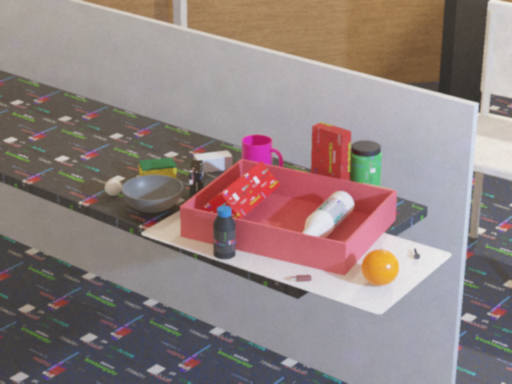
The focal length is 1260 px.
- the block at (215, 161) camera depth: 3.16m
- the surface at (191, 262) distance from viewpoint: 3.85m
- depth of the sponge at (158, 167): 3.10m
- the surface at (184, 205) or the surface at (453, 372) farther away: The surface at (453, 372)
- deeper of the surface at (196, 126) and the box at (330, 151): The surface at (196, 126)
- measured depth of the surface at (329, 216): 2.81m
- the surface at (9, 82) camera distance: 3.75m
